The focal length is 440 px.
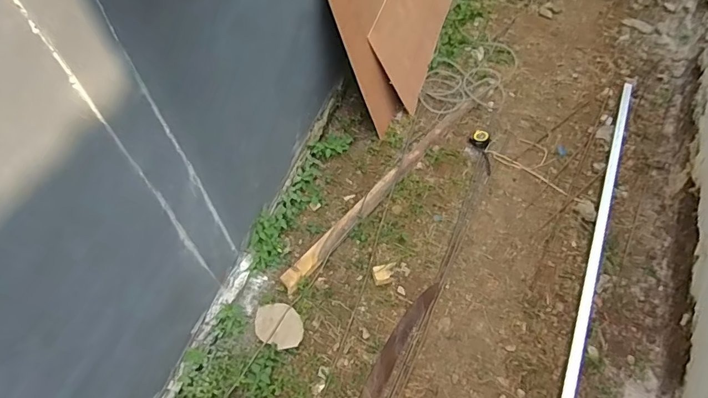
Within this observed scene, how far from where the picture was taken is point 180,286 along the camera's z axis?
1084mm

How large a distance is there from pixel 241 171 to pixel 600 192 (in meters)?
1.280

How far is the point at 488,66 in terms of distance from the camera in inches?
79.77

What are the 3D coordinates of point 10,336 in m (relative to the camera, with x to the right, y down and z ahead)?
(-0.504, 0.203, 0.644)

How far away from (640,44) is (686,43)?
0.184 meters

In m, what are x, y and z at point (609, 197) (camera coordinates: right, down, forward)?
(0.912, -0.007, 1.564)

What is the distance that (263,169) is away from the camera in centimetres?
135.9

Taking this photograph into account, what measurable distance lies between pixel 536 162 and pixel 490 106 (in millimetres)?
325

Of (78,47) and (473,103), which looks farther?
(473,103)

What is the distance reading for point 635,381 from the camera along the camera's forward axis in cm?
127.2

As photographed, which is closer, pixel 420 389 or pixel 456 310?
pixel 420 389

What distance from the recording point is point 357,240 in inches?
60.34

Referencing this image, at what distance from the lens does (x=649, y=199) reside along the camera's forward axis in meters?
1.622

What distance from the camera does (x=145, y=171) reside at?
84.1 centimetres

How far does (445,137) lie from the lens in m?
1.800

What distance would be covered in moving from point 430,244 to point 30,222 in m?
1.177

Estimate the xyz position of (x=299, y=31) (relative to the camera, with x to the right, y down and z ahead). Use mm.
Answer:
(-158, -489, 1278)

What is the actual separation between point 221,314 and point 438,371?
67.0 cm

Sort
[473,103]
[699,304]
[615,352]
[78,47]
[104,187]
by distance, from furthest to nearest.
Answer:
[473,103] > [615,352] > [699,304] > [104,187] > [78,47]

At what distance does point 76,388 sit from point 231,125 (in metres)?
0.664

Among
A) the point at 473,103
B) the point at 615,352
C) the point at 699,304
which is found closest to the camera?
the point at 699,304

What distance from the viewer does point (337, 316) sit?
138.6 cm

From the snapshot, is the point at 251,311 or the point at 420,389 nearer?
the point at 420,389
